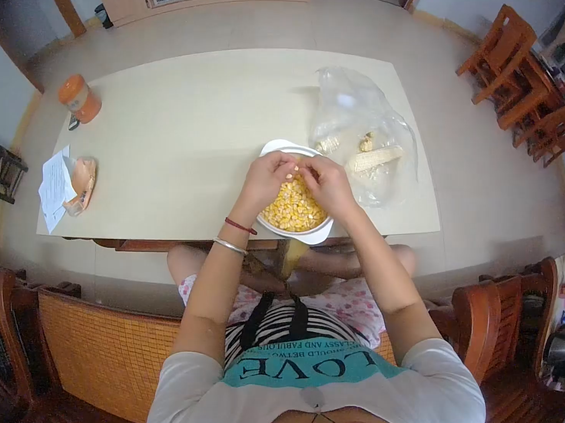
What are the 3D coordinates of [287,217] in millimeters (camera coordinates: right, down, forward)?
(9, 12, 439)

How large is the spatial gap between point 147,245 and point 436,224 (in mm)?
802

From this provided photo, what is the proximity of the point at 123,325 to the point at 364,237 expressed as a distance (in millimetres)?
761

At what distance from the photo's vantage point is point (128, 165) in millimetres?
517

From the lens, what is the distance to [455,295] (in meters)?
0.497

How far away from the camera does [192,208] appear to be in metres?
0.543

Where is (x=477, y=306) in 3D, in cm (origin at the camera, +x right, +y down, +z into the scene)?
(52.3, 25.1, 42.7)

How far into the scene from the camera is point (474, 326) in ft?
1.303

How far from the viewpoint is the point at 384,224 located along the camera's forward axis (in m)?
0.520

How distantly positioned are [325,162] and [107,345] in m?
0.859

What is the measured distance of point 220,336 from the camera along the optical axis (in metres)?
0.313

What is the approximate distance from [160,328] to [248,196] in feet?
1.787

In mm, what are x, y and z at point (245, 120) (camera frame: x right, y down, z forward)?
(-91, -227, 550)

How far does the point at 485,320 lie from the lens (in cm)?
40.3

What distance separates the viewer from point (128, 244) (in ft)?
1.968

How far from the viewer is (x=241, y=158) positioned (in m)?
0.555

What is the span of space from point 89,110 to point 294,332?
2.713 ft
